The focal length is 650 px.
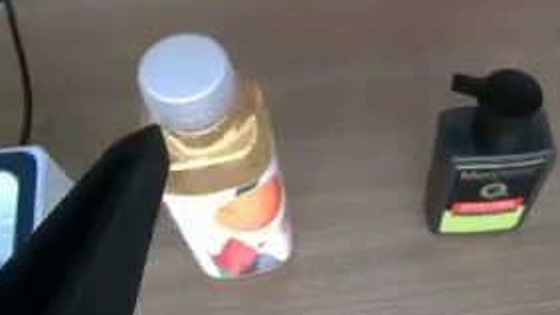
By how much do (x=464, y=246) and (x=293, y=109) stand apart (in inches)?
6.34

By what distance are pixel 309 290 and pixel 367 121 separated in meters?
0.137

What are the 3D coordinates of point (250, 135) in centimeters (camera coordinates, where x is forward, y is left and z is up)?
(32.4, 1.3, 1.1)

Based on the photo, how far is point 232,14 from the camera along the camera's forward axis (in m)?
0.524

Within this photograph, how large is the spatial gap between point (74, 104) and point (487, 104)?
30.7 centimetres

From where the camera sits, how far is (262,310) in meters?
0.410

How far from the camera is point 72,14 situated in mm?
537

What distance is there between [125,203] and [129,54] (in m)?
0.428

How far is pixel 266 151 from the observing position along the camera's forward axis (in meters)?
0.338

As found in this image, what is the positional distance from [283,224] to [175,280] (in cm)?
8.2

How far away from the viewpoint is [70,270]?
0.304 feet

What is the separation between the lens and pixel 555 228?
1.374 ft

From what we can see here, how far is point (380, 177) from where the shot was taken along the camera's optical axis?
45.7 centimetres

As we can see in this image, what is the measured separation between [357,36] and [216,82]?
0.242 m

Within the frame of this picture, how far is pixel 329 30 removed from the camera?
0.516m

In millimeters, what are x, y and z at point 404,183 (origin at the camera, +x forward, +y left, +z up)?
(452, -90, -18)

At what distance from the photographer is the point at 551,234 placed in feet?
1.370

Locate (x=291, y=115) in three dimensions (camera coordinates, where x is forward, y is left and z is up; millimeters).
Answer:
(486, -11, 31)
